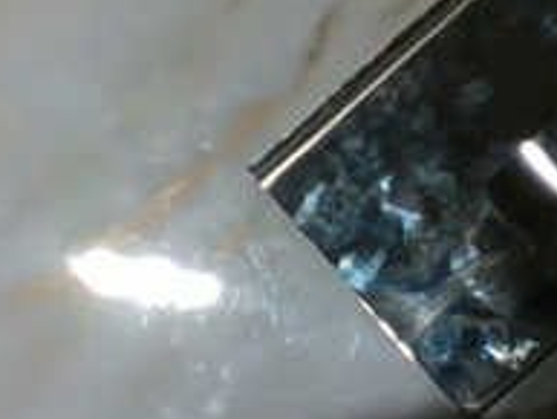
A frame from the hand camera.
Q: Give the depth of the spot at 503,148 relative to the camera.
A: It's about 386 mm away.
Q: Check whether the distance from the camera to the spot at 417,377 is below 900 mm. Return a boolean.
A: true
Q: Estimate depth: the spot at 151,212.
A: The depth is 392 mm.
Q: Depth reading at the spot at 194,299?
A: Looks like 391 mm.
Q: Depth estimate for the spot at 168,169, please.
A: The camera is 393 mm from the spot at 168,169.
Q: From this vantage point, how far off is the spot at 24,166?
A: About 394 mm from the camera.
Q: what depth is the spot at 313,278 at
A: Approximately 390 mm.
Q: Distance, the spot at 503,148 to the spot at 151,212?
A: Approximately 107 mm.
